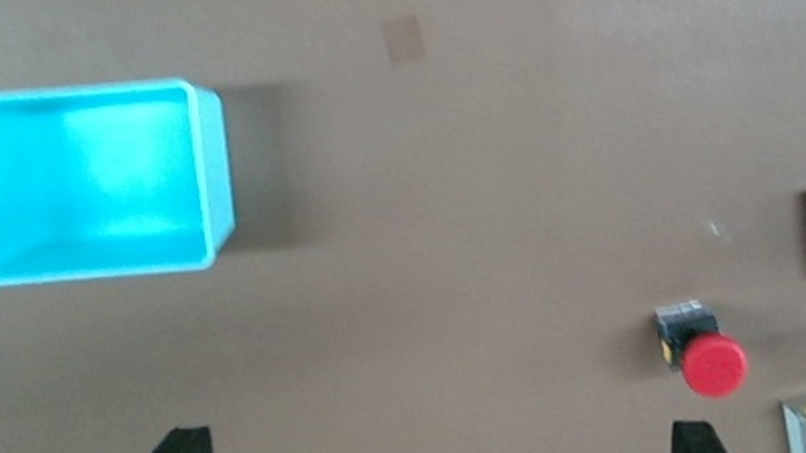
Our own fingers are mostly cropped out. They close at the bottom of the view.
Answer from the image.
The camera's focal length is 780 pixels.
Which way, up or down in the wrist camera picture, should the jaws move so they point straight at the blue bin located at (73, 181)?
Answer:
up
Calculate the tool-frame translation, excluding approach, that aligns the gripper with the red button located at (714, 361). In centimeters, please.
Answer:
14.1 to the right / 9.1 down
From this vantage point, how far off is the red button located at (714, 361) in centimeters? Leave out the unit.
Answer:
46.4
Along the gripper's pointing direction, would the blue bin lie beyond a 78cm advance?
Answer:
no
